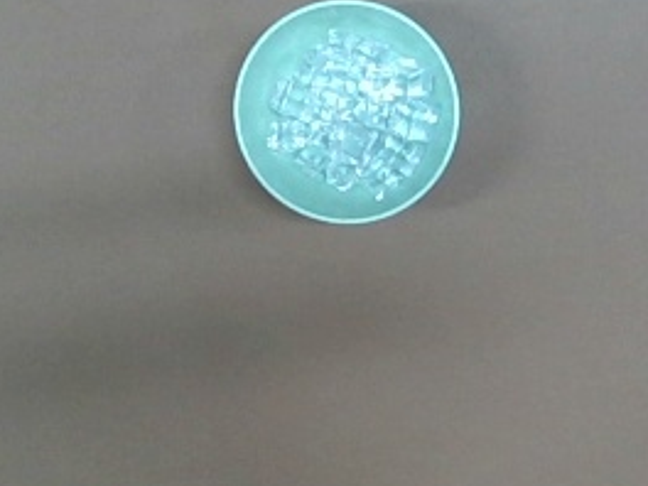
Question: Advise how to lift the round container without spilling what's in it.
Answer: Keep it level and lift gently

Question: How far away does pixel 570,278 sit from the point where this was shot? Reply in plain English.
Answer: Somewhere near 62.7 cm.

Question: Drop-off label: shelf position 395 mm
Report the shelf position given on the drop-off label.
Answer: 395 mm

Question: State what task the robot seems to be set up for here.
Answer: Possibly picking up or scooping from a bowl

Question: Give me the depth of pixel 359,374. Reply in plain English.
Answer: Estimated at 66.0 cm.

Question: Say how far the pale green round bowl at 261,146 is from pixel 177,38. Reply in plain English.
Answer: They're about 9.4 cm apart.

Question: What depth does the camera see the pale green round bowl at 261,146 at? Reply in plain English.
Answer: Somewhere near 59.5 cm.

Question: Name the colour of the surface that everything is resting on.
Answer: Greyish brown

